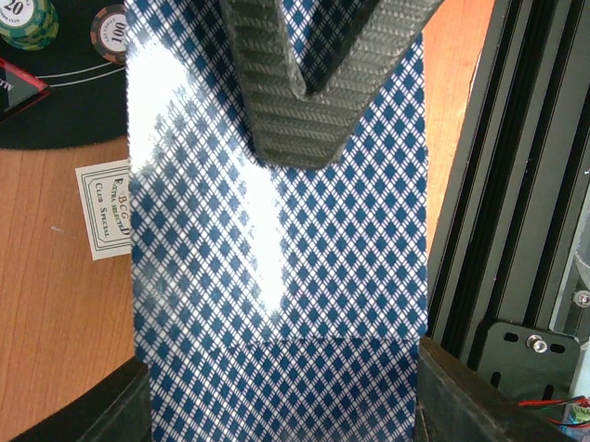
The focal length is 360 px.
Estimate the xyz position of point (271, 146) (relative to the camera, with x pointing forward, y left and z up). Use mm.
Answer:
(71, 5, 15)

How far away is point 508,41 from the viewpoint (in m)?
0.276

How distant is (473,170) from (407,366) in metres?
0.243

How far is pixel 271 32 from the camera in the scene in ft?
0.202

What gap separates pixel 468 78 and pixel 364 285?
244mm

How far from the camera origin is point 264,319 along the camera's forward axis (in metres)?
0.076

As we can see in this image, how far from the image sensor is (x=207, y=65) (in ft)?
0.231

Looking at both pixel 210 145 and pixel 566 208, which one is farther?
pixel 566 208

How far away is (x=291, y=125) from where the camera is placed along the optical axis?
0.069 metres

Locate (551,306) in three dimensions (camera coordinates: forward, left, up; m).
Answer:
(0.271, -0.192, -0.064)

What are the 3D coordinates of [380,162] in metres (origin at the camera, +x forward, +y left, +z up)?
(0.078, -0.018, 0.013)

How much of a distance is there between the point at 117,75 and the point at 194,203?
0.801ft

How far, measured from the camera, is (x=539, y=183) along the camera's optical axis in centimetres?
26.7

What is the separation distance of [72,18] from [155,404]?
0.296 m

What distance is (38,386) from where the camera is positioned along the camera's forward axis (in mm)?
271

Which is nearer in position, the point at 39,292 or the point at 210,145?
the point at 210,145

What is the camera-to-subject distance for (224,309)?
0.234 ft

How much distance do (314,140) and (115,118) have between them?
0.241 metres

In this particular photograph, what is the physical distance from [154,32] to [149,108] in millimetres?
15

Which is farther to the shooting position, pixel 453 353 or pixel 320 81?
pixel 453 353

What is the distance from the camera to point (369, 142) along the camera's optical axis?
0.078 meters
